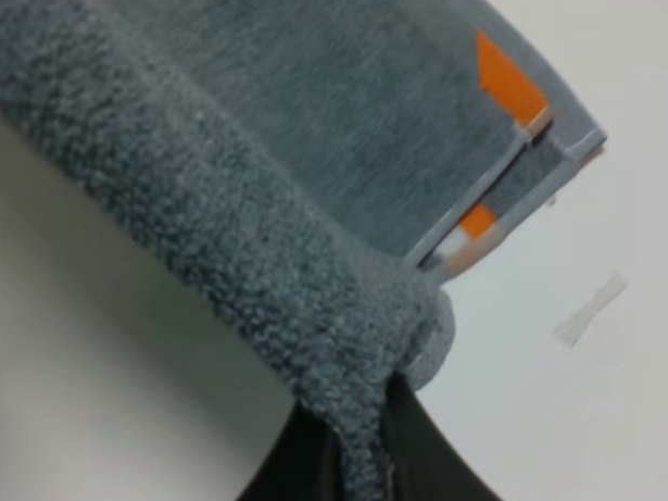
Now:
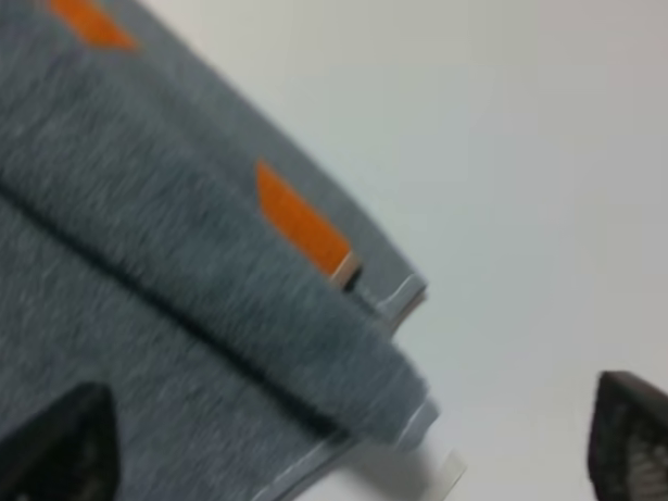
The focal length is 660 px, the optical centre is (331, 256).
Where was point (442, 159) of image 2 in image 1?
[624, 41]
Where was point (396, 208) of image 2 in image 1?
[583, 78]
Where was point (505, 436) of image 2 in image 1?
[661, 265]
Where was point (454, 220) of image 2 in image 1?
[631, 91]
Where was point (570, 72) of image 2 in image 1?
out of view
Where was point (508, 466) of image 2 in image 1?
[662, 288]
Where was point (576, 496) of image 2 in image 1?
out of view
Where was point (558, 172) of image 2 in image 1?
out of view
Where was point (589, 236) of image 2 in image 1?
out of view
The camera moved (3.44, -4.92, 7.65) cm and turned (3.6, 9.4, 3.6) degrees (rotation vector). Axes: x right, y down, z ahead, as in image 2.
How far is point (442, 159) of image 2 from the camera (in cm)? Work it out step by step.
Same point in image 1: (624, 41)
Lens distortion: small
With the camera's turn undone = (624, 41) rotated by (-3.6, -9.4, -3.6) degrees = (487, 83)
Shift in y = 83 - 159 = -76 px
Pixels from centre = 83 - 256 = -173 px
Depth = (focal length * move down - pixels from centre * move ahead) / shift = (660 * (-4.92) - (-173) * 7.65) / (-76) = (-3247.2 - (-1323.45)) / (-76) = -1923.75 / (-76) = 25.3 cm
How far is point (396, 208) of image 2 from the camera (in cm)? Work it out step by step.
Same point in image 1: (583, 78)
Lens distortion: small
With the camera's turn undone = (583, 78) rotated by (-3.6, -9.4, -3.6) degrees = (453, 118)
Shift in y = 118 - 208 = -90 px
Pixels from centre = 118 - 256 = -138 px
Depth = (focal length * move down - pixels from centre * move ahead) / shift = (660 * (-4.92) - (-138) * 7.65) / (-90) = (-3247.2 - (-1055.7)) / (-90) = -2191.5 / (-90) = 24.4 cm
